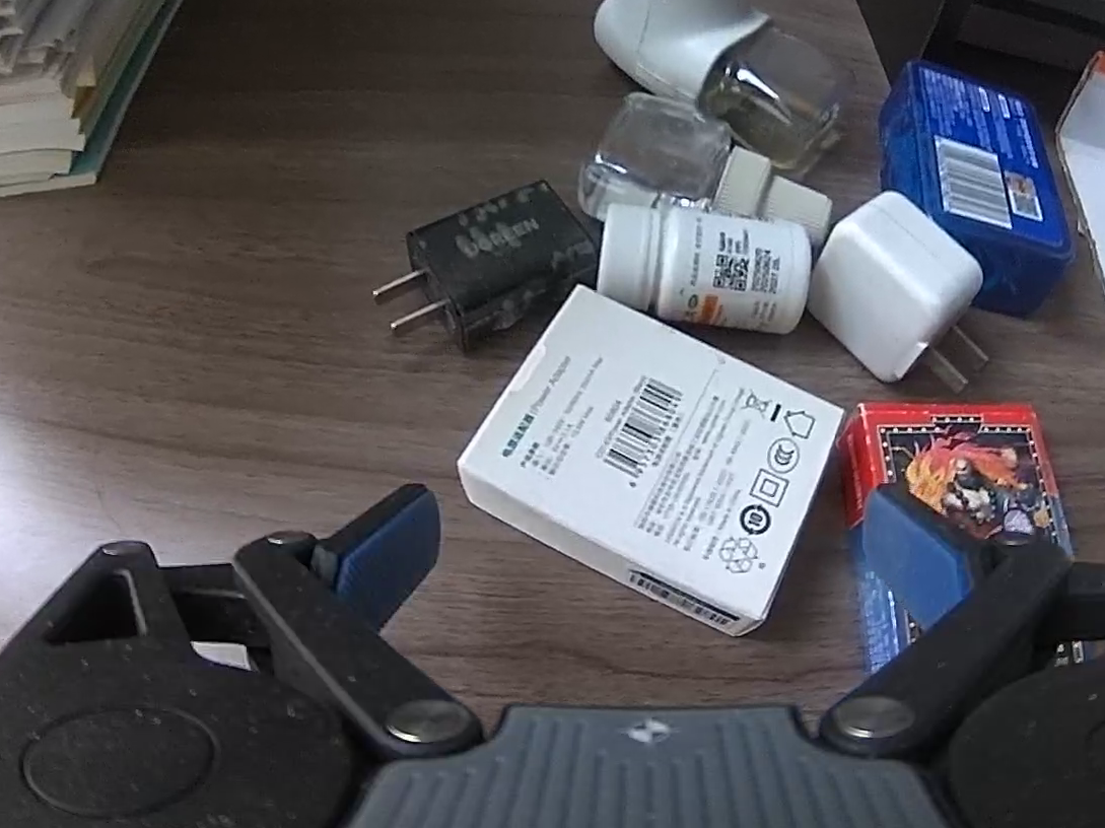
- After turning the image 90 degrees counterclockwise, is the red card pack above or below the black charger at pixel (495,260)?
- Above.
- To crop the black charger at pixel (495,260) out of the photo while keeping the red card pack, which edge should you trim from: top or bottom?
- Top.
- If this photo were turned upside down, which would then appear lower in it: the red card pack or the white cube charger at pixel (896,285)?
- The white cube charger.
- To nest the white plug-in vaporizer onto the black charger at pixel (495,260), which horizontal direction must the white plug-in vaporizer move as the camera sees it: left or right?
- Left.
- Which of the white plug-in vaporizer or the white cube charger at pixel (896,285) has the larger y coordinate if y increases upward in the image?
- The white plug-in vaporizer.
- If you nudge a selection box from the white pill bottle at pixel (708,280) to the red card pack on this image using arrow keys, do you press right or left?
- Right.
